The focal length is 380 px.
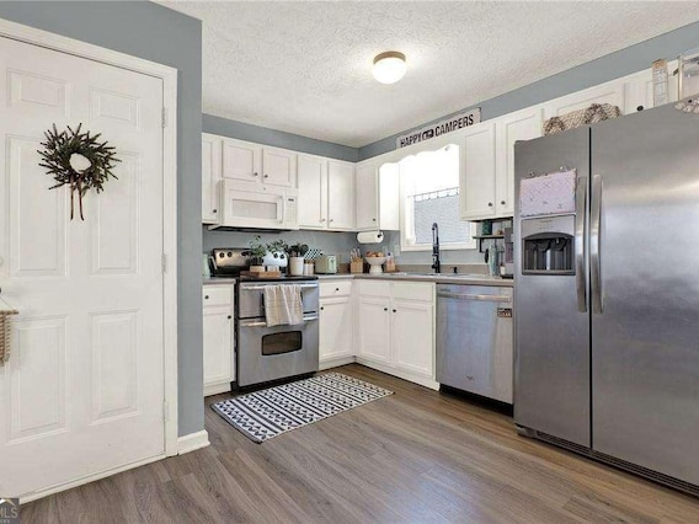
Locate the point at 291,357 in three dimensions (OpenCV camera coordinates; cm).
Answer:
(-54, 86, 343)

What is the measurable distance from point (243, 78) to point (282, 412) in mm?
2595

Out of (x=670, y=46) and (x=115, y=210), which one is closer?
(x=115, y=210)

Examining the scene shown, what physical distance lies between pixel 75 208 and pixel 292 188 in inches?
91.8

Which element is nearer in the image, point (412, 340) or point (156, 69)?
point (156, 69)

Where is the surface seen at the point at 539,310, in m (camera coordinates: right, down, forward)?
(1.11, 0.29, 2.29)

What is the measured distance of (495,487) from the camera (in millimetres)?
1846

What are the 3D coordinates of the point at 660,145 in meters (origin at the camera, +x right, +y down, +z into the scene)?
(1.47, -0.55, 1.87)

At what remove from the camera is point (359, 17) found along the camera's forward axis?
7.53ft

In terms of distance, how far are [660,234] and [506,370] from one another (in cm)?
128

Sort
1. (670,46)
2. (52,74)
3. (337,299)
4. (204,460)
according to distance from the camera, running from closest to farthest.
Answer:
(52,74) → (204,460) → (670,46) → (337,299)

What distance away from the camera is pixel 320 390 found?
3.16m

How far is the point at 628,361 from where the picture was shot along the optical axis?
196cm

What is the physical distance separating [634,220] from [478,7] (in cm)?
146

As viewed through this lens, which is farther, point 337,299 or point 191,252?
point 337,299

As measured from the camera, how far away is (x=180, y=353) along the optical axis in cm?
213

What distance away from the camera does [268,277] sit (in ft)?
11.0

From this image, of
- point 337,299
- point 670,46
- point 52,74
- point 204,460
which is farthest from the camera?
point 337,299

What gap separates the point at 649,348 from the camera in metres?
1.89

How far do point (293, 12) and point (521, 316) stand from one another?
7.47 feet

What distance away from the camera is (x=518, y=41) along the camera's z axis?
8.52 feet

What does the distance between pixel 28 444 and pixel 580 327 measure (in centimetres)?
279

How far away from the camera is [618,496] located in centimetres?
180
